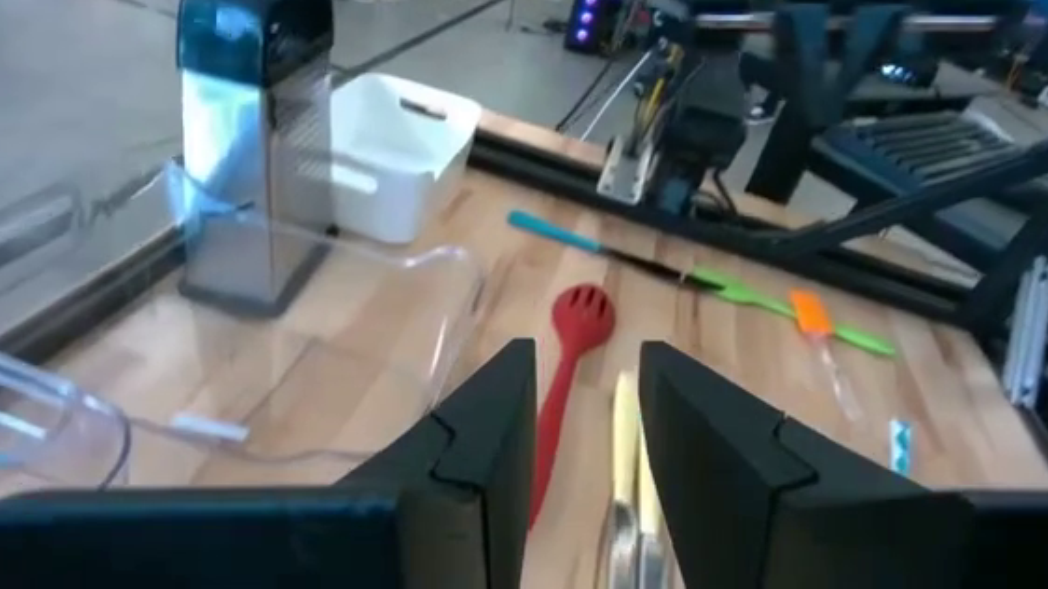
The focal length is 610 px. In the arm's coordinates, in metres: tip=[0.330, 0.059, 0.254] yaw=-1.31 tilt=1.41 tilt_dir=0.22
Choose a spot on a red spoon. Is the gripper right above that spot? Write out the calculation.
Red spoon: at (580, 312)
Going straight down, the gripper lands: below the image
Gap right in the image ≈ 0.077 m
Gap up in the image ≈ 0.340 m
Image right, in the arm's axes = (cos(yaw), sin(yaw)) = (cos(-1.31), sin(-1.31)) = (0.258, -0.966)
Image up, in the arm's axes = (-sin(yaw), cos(yaw)) = (0.966, 0.258)
Move = gap right × image right + gap up × image up = 0.077 × (0.258, -0.966) + 0.340 × (0.966, 0.258) = (0.348, 0.013) m
Goal = tip + move = (0.330, 0.059) + (0.348, 0.013) = (0.678, 0.072) m
Length of the move = √(0.348² + 0.013²) = 0.348 m
Lined up (within 0.02 m)? 0.348 ≥ 0.02, so no
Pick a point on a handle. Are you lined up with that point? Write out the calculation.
Handle: at (627, 429)
Going straight down, the gripper lands: below the image
Gap right in the image ≈ 0.107 m
Gap up in the image ≈ 0.224 m
Image right, in the arm's axes = (cos(yaw), sin(yaw)) = (cos(-1.31), sin(-1.31)) = (0.258, -0.966)
Image up, in the arm's axes = (-sin(yaw), cos(yaw)) = (0.966, 0.258)
Move = gap right × image right + gap up × image up = 0.107 × (0.258, -0.966) + 0.224 × (0.966, 0.258) = (0.244, -0.046) m
Goal = tip + move = (0.330, 0.059) + (0.244, -0.046) = (0.574, 0.013) m
Length of the move = √(0.244² + (-0.046)²) = 0.248 m
Lined up (within 0.02 m)? 0.248 ≥ 0.02, so no
